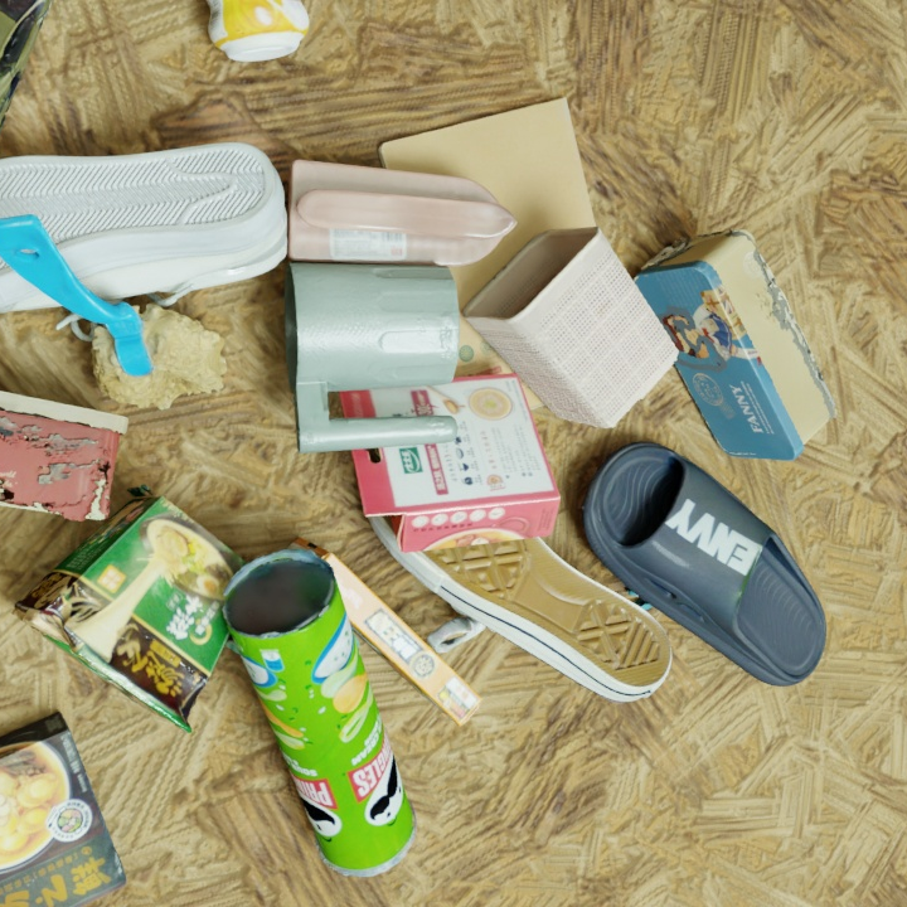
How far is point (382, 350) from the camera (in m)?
0.696
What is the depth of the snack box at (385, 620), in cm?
78.0
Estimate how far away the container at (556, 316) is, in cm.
79.4
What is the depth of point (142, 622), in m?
0.657
